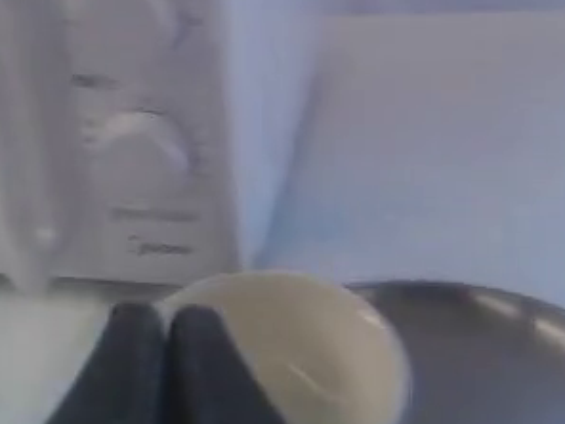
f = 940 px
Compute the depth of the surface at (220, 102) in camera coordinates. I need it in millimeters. Approximately 440 mm.
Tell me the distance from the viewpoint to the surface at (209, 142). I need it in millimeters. Approximately 452 mm.
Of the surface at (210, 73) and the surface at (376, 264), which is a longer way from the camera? The surface at (376, 264).
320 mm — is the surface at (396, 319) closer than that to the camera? No.
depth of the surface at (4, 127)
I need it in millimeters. Approximately 445 mm.
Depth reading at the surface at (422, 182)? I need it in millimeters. Approximately 583 mm.
